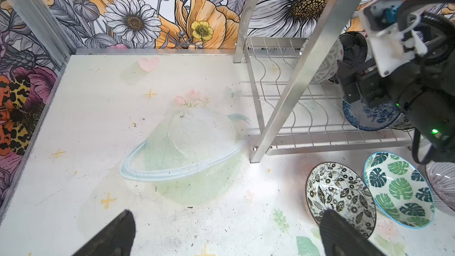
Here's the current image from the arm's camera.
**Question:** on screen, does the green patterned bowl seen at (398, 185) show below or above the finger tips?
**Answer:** Above.

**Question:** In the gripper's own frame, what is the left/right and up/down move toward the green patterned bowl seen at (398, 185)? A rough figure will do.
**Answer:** Right: 34 cm, then down: 20 cm.

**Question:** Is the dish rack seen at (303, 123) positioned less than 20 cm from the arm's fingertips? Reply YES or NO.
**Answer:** NO

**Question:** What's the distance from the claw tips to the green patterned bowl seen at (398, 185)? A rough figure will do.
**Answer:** 45 cm.

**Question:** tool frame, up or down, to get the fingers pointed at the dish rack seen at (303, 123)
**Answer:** Down.

